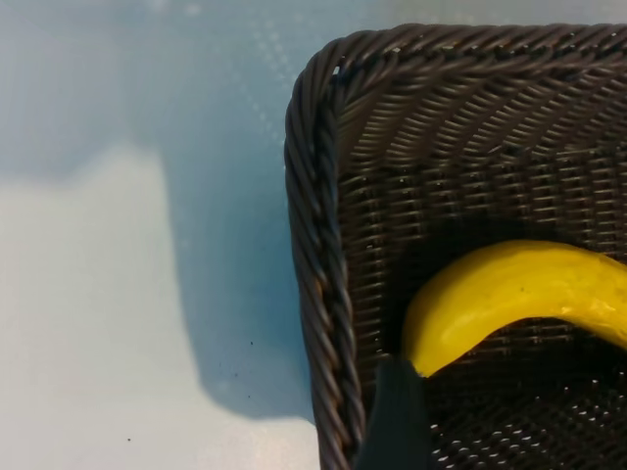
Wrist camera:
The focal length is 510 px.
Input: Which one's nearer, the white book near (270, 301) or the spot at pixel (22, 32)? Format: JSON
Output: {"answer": null}
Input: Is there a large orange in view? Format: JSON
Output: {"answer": false}
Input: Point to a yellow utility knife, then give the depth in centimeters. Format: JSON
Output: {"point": null, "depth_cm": null}
